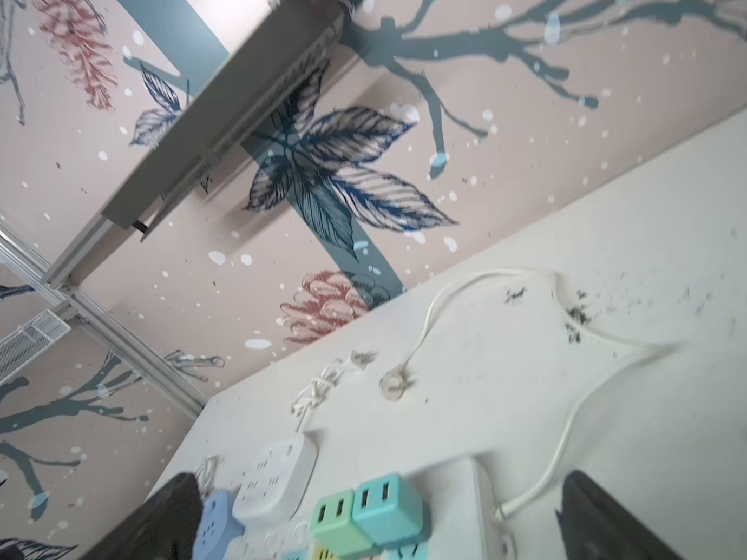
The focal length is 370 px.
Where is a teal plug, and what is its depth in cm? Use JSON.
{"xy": [390, 514], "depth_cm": 24.8}
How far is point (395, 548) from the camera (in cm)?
27.3
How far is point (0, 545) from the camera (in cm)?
59.4
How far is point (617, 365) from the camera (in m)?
0.302
